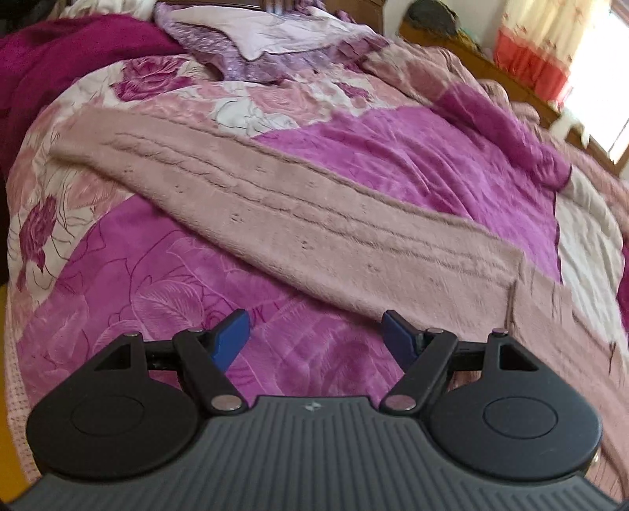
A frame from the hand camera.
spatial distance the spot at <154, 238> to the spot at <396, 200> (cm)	21.1
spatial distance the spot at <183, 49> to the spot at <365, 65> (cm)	50.2
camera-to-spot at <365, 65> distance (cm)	67.3
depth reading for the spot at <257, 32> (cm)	40.9
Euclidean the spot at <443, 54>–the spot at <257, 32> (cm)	71.2
